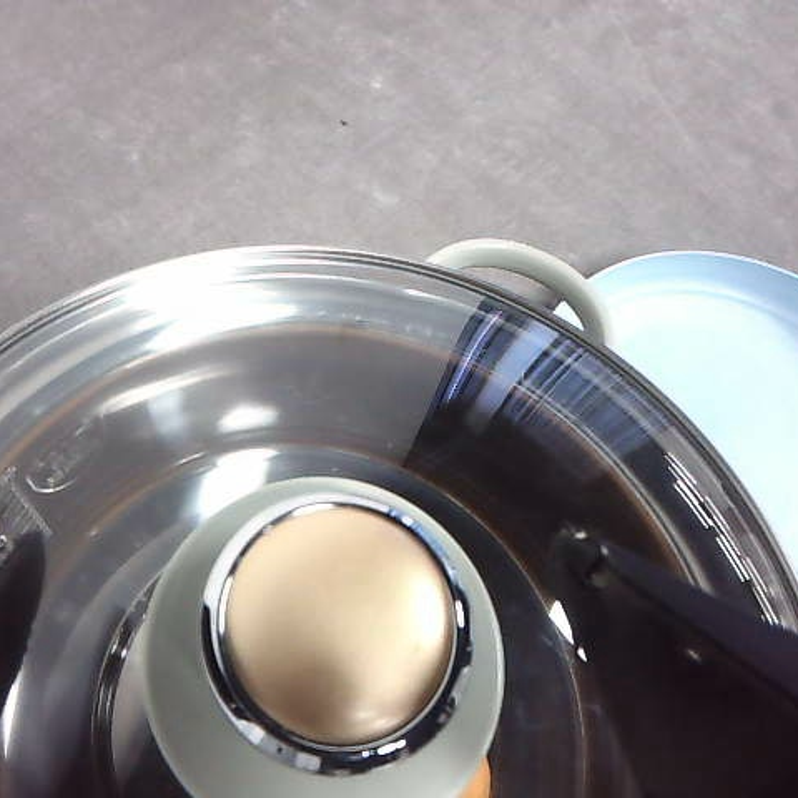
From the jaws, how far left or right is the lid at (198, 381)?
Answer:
32 millimeters to the left
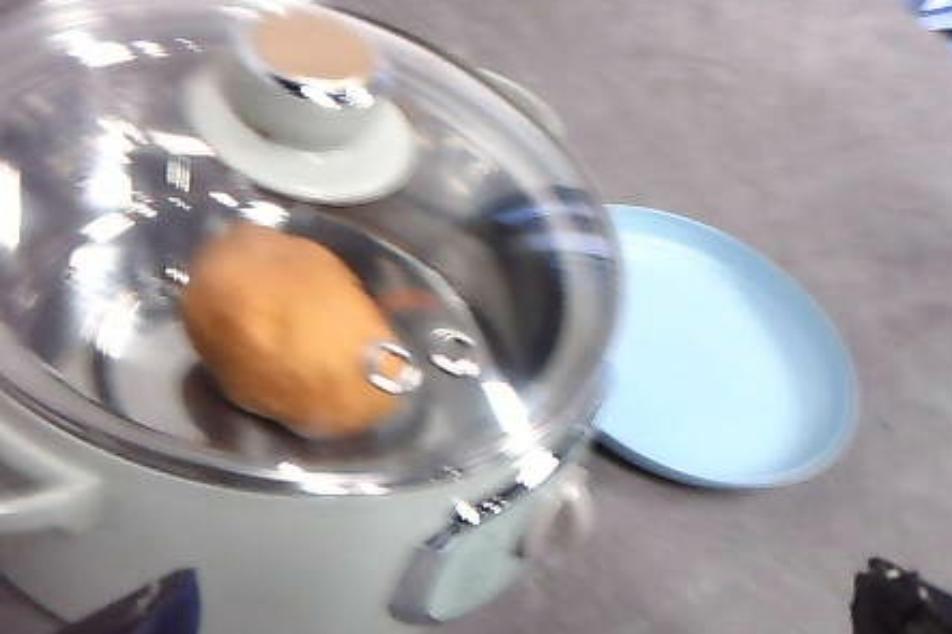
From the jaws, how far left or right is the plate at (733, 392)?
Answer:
113 millimeters to the right
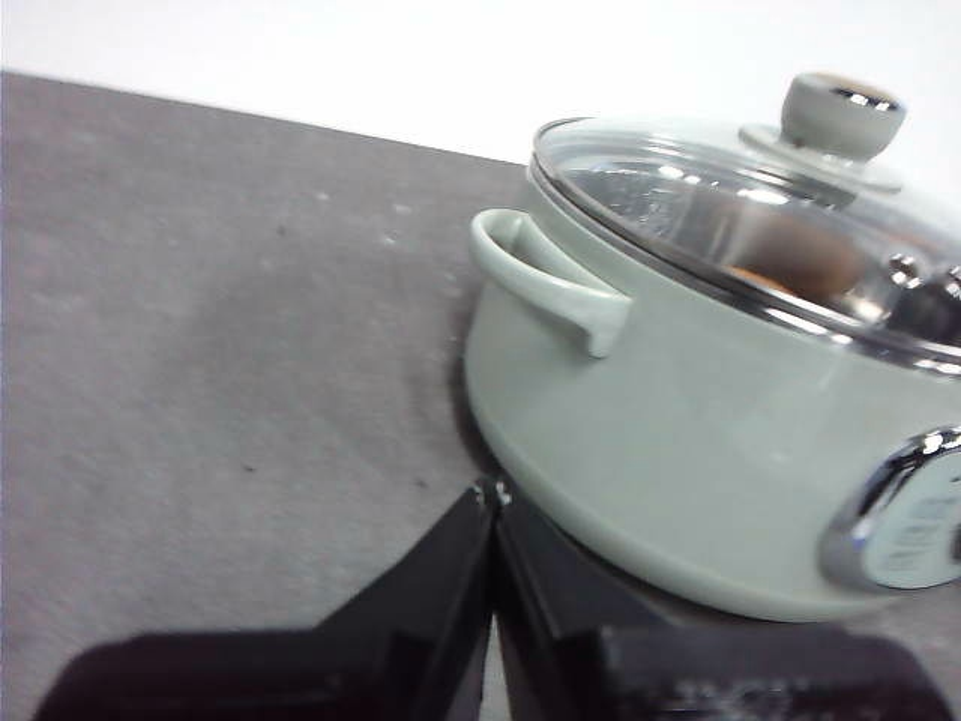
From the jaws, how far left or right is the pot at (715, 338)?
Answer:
71 millimeters to the right
